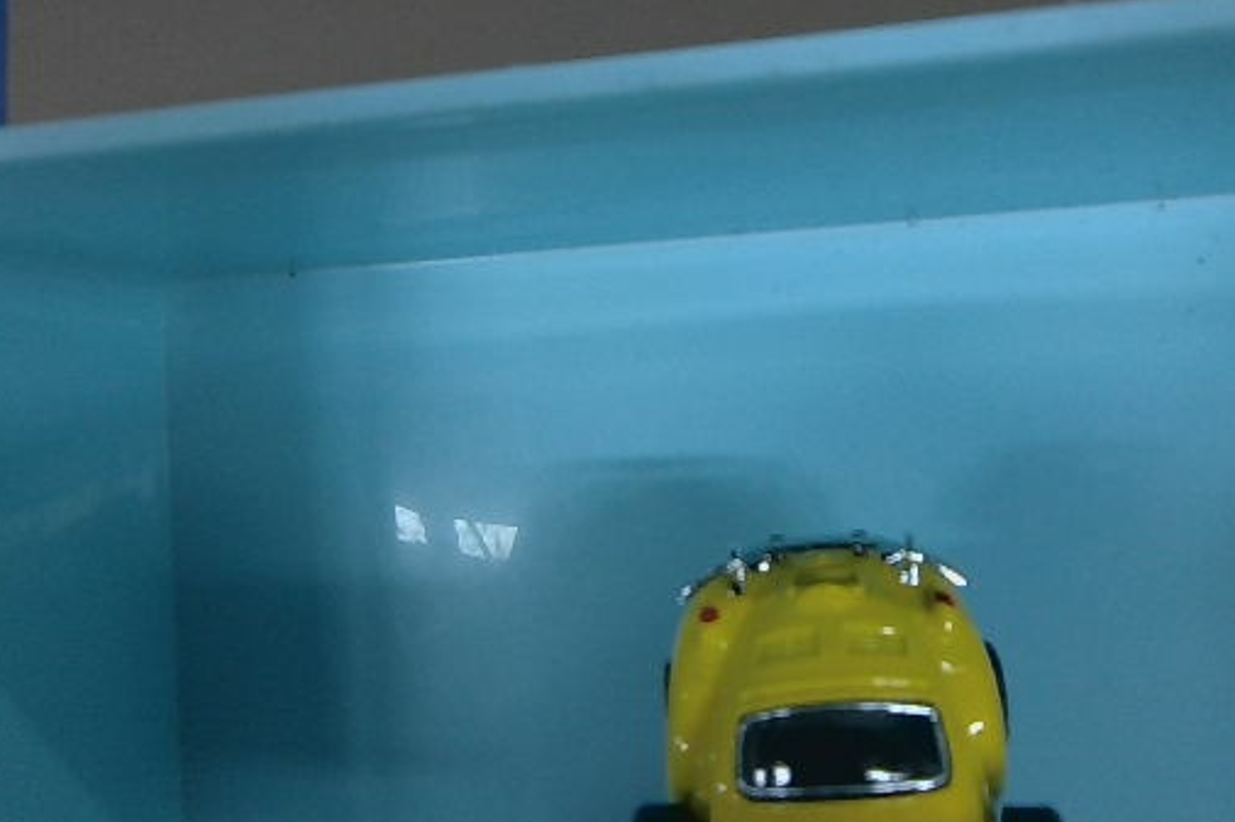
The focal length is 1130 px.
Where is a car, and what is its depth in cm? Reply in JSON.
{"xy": [835, 691], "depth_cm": 13.4}
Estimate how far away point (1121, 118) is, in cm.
14.3
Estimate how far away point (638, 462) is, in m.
0.222
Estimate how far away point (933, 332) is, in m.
0.213
